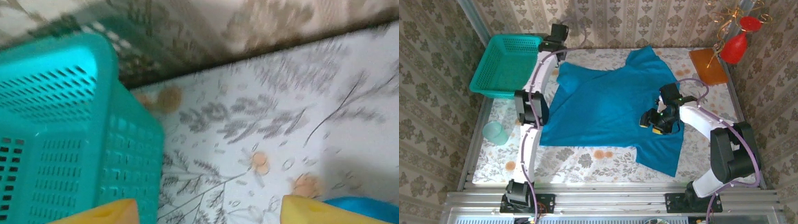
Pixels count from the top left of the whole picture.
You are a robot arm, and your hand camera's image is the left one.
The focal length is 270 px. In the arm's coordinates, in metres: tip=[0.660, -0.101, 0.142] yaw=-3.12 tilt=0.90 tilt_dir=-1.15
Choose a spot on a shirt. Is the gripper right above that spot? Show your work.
Shirt: pixel (378, 207)
Where the gripper would land: (278, 210)
Gap right in the image ≈ 0.060 m
Gap up in the image ≈ 0.001 m
Image right, in the arm's axes = (cos(yaw), sin(yaw)) = (cos(-3.12), sin(-3.12)) = (-1.000, -0.022)
Image up, in the arm's axes = (-sin(yaw), cos(yaw)) = (0.022, -1.000)
Move = gap right · image right + gap up · image up = 0.060 · (-1.000, -0.022) + 0.001 · (0.022, -1.000) = (-0.060, -0.002) m
Goal = tip + move = (0.660, -0.101) + (-0.060, -0.002) = (0.600, -0.103) m
Distance to move = √((-0.060)² + (-0.002)²) = 0.060 m
Lined up (within 0.02 m)? 0.060 ≥ 0.02, so no
